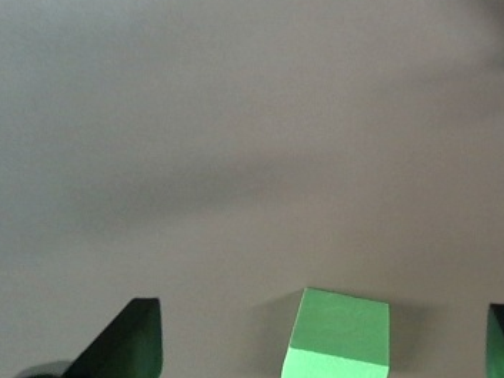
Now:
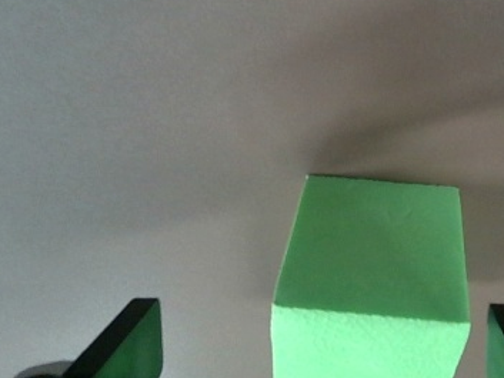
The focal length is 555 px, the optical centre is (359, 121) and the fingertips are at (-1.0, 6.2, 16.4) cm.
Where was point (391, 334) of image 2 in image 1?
[347, 371]
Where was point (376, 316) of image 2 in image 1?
[341, 358]
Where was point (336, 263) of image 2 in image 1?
[321, 331]
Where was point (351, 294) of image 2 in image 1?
[329, 347]
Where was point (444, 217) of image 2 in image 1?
[380, 317]
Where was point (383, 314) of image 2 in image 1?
[345, 357]
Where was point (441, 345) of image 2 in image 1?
out of view
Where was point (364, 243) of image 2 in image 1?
[336, 324]
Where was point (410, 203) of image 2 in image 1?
[362, 308]
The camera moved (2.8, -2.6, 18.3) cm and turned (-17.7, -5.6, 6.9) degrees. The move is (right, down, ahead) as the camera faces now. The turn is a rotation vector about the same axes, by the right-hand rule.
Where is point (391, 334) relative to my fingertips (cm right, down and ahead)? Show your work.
Same point in image 1: (347, 371)
Lens distortion: small
With the camera's turn undone = (347, 371) rotated by (17.7, 5.6, -6.9) degrees = (418, 182)
Parallax in y = 182 - 334 = -152 px
Pixels from centre = 182 - 121 = 61 px
Depth = (focal length × move down - pixels from centre × move ahead) / parallax = (555 × (-2.6) - 61 × 18.3) / (-152) = (-1443 - 1116.3) / (-152) = -2559.3 / (-152) = 16.8 cm
Right of the camera = (x - centre x) × depth / focal length = (391 - 359) × 16.8 / 555 = 1.0 cm
Down from the camera = (y - centre y) × depth / focal length = (334 - 121) × 16.8 / 555 = 6.4 cm
From the fingertips = (right, down, depth) - fingertips = (1.0, 6.4, 16.8) - (-1.0, 6.2, 16.4) = (2.0, 0.2, 0.4) cm
Between the fingers? yes
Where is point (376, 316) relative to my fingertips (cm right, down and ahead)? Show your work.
Same point in image 1: (341, 358)
Lens distortion: small
With the camera's turn undone = (341, 358) rotated by (17.7, 5.6, -6.9) degrees = (412, 172)
Parallax in y = 172 - 316 = -144 px
Pixels from centre = 172 - 121 = 51 px
Depth = (focal length × move down - pixels from centre × move ahead) / parallax = (555 × (-2.6) - 51 × 18.3) / (-144) = (-1443 - 933.3) / (-144) = -2376.3 / (-144) = 16.5 cm
Right of the camera = (x - centre x) × depth / focal length = (376 - 359) × 16.5 / 555 = 0.5 cm
Down from the camera = (y - centre y) × depth / focal length = (316 - 121) × 16.5 / 555 = 5.8 cm
From the fingertips = (right, down, depth) - fingertips = (0.5, 5.8, 16.5) - (-1.0, 6.2, 16.4) = (1.5, -0.4, 0.1) cm
Between the fingers? yes
